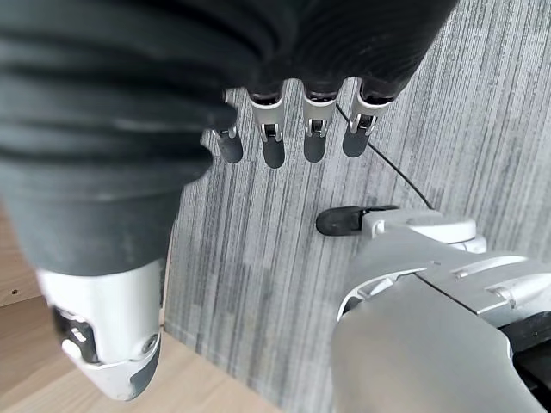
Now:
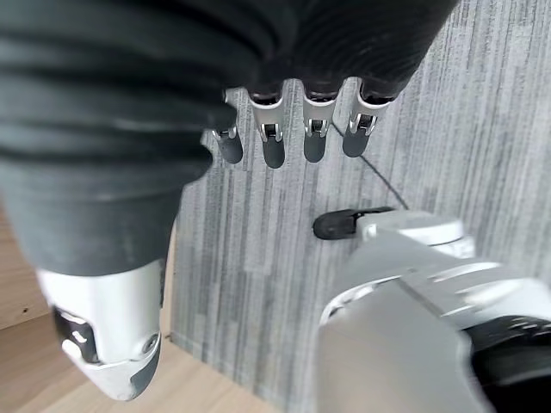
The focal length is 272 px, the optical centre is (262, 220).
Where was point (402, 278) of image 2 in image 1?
[425, 271]
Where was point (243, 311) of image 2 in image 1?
[239, 303]
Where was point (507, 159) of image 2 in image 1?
[515, 164]
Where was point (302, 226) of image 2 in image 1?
[305, 221]
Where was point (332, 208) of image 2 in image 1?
[337, 204]
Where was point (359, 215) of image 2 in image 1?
[364, 212]
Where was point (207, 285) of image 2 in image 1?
[204, 275]
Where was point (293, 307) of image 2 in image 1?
[290, 302]
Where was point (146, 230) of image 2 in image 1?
on the gripper
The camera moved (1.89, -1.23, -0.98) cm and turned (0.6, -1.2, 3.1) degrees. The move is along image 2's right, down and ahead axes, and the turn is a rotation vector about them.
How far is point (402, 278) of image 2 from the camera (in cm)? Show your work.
Match in image 1: (425, 271)
Lens distortion: small
With the camera's turn undone = (425, 271) rotated by (-0.6, 1.2, -3.1) degrees = (436, 265)
Parallax in x = 436 - 402 = 34 px
Pixels from centre = 436 - 262 = 174 px
Depth = (focal length * move right - pixels from centre * move ahead) / parallax = (272 * 1.89 - 174 * (-0.98)) / 34 = (514.08 - (-170.52)) / 34 = 684.6 / 34 = 20.1 cm
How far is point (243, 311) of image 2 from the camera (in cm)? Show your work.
Match in image 1: (239, 303)
Lens distortion: small
With the camera's turn undone = (239, 303) rotated by (-0.6, 1.2, -3.1) degrees = (249, 307)
Parallax in x = 249 - 243 = 6 px, too small to triangulate
Depth ~ 70.4 cm
